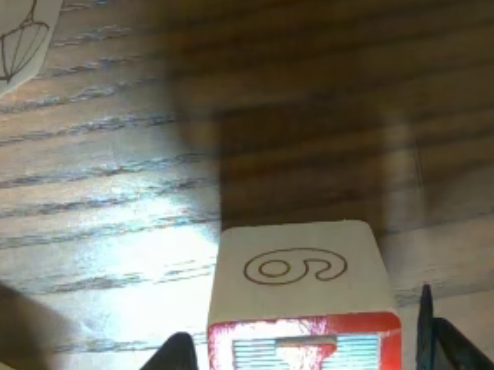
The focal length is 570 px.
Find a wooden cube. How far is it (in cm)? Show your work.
Pixel: (304, 320)
Edges: (210, 348), (400, 337)
Span in pixels = sqrt((400 - 210)**2 + (348 - 337)**2) = 190 px
Real span ~ 3.0 cm
Depth = focal length * real span / span in pixels = 570 * 3.0 / 190 = 9.0 cm
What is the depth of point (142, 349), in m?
0.12
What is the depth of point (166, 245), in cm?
11.4
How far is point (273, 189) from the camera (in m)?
0.11
